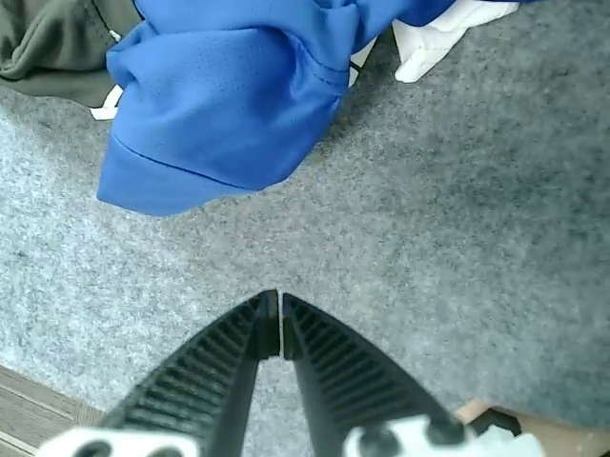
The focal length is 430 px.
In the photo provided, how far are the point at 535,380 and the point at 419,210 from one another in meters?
0.095

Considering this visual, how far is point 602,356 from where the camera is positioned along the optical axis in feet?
0.633

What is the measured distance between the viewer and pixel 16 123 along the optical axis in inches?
10.09

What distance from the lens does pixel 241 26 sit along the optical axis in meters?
0.131

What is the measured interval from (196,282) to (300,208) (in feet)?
0.240

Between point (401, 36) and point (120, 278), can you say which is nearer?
point (401, 36)

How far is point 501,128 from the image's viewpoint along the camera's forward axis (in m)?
0.193

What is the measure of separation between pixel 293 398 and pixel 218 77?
171 mm

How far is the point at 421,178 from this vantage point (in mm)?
204

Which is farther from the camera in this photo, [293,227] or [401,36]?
[293,227]

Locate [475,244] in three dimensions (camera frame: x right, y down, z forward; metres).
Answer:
(0.080, 0.007, 0.201)

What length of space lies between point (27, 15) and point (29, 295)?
16.4 cm

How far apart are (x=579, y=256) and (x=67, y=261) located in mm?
272

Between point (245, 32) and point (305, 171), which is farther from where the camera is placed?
point (305, 171)

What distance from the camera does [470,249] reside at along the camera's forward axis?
0.201 m

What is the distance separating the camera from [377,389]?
88 mm

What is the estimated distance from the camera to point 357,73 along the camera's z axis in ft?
0.649

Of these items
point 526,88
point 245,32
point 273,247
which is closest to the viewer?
point 245,32

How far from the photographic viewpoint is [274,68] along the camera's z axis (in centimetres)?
13.8

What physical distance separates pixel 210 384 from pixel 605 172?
0.611ft

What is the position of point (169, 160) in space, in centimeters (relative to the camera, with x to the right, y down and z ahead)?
(-4.6, -2.4, 14.8)

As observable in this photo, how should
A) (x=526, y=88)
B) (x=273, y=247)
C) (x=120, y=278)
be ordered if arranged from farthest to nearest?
(x=120, y=278) → (x=273, y=247) → (x=526, y=88)

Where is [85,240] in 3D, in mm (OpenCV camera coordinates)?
(-128, 6, 254)
